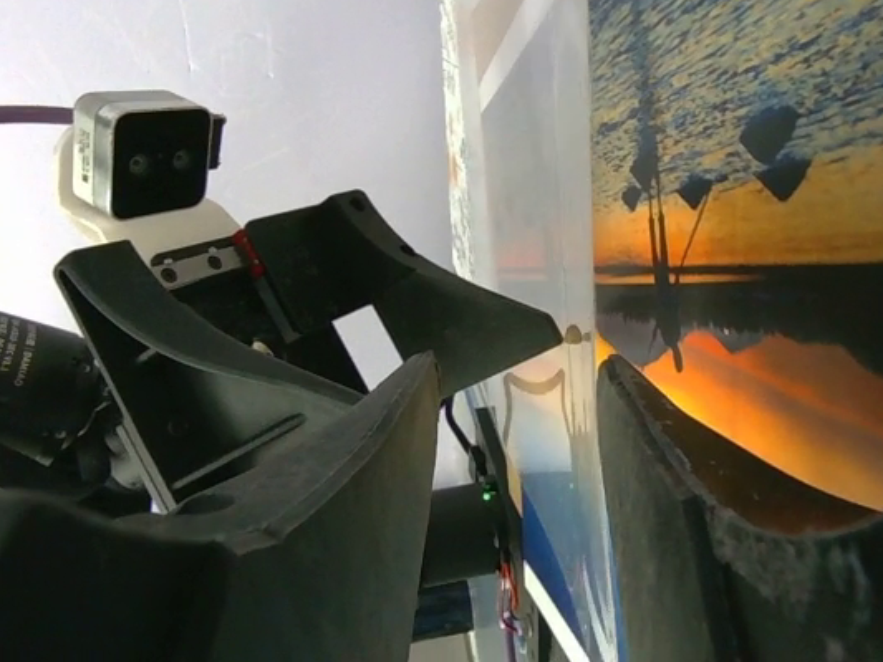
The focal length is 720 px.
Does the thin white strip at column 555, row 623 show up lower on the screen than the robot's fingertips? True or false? true
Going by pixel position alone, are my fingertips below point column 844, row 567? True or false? false
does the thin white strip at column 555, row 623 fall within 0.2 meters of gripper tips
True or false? false
